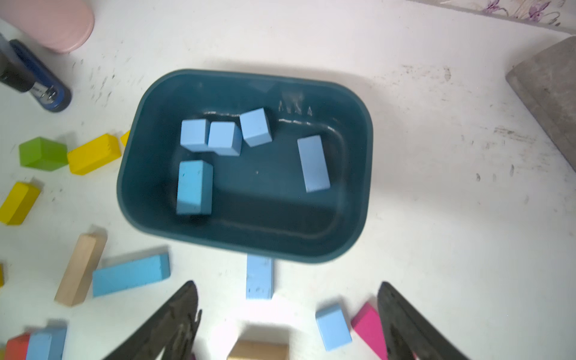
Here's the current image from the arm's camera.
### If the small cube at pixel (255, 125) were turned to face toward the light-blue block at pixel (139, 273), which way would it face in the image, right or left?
Left

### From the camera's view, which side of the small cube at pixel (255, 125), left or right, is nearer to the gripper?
Right

